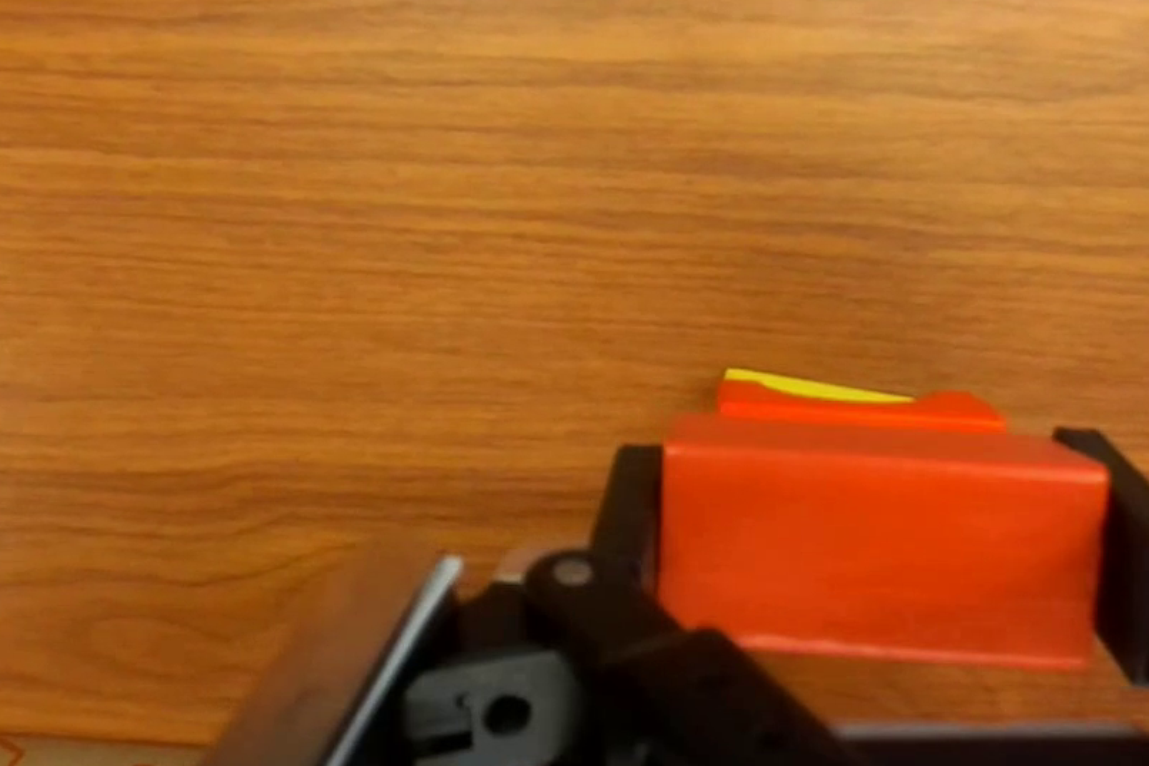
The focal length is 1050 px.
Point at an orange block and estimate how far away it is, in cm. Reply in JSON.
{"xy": [867, 539], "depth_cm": 14.6}
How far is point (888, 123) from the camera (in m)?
0.275
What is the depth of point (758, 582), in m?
0.148
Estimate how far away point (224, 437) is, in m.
0.293
